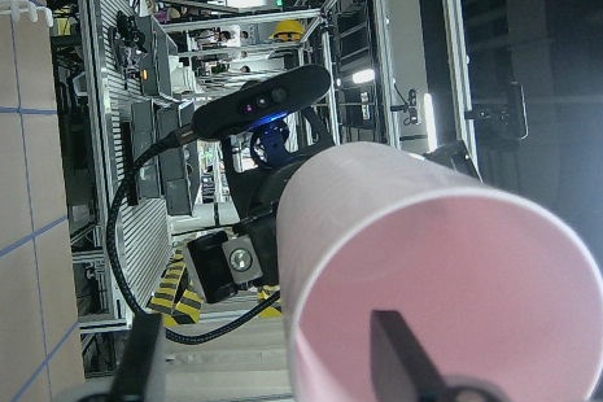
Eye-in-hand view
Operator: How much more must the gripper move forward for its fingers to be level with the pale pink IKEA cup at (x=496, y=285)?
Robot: 2.3 inches
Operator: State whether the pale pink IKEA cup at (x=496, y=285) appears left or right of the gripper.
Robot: Right
